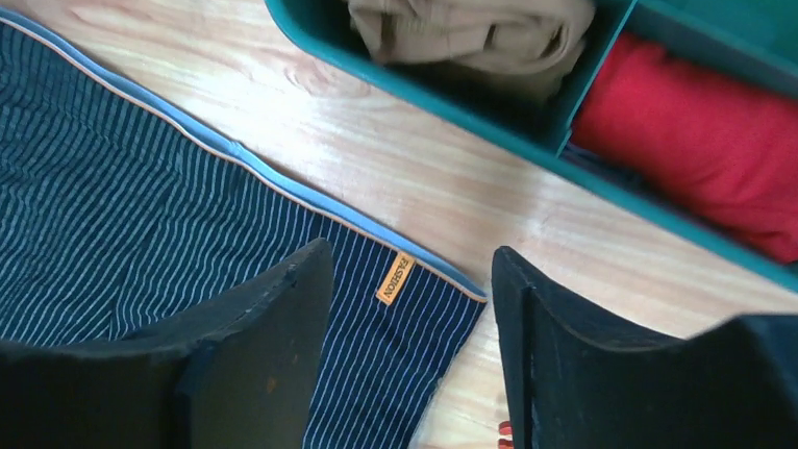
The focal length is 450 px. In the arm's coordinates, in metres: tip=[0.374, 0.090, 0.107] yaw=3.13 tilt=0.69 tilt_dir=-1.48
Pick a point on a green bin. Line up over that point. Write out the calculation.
Green bin: at (759, 11)
Spot straight below the gripper: (435, 196)
Gap right in the image ≈ 0.151 m
Gap up in the image ≈ 0.089 m
Image right, in the arm's axes = (cos(yaw), sin(yaw)) = (cos(3.13), sin(3.13)) = (-1.000, 0.012)
Image up, in the arm's axes = (-sin(yaw), cos(yaw)) = (-0.012, -1.000)
Move = gap right × image right + gap up × image up = 0.151 × (-1.000, 0.012) + 0.089 × (-0.012, -1.000) = (-0.152, -0.087) m
Goal = tip + move = (0.374, 0.090) + (-0.152, -0.087) = (0.222, 0.003) m
Distance to move = √((-0.152)² + (-0.087)²) = 0.175 m
Lined up already (within 0.02 m)? 0.175 ≥ 0.02, so no
